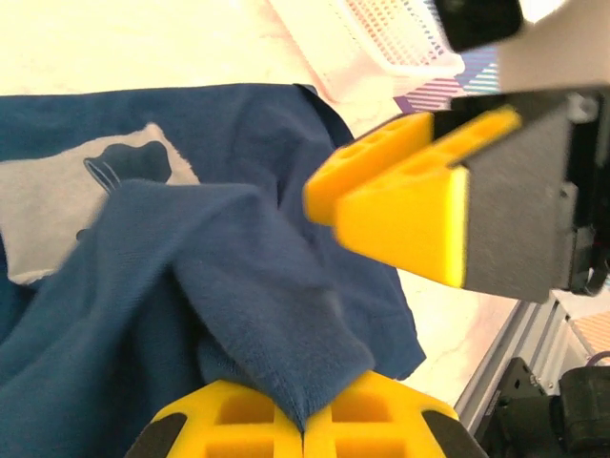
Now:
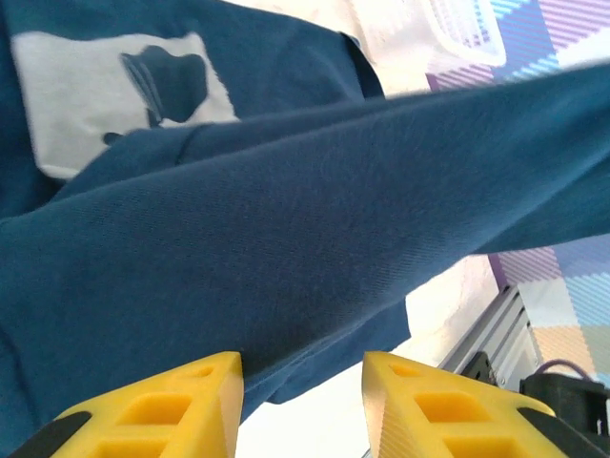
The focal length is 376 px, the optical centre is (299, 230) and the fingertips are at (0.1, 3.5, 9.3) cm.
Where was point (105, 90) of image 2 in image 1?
[72, 194]
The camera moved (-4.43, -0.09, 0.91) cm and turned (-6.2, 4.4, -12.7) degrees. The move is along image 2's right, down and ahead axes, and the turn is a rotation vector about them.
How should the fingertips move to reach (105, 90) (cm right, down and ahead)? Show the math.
In image 1: (72, 194)
Lens distortion: small
With the camera's turn undone = (72, 194) rotated by (6.2, -4.4, 12.7) degrees = (44, 93)
Disparity in x = 44 − 105 = -61 px
Pixels from centre = 44 − 299 = -255 px
Depth = (focal length × move right − pixels from centre × move ahead) ÷ disparity = (376 × (-4.43) − (-255) × 0.91) ÷ (-61) = (-1665.68 − (-232.05)) ÷ (-61) = -1433.63 ÷ (-61) = 23.5 cm
Right of the camera ≈ -12.3 cm
Down from the camera ≈ -8.9 cm
From the fingertips = (right, down, depth) − fingertips = (-12.3, -8.9, 23.5) − (0.1, 3.5, 9.3) = (-12.4, -12.4, 14.2) cm
Between the fingers? no
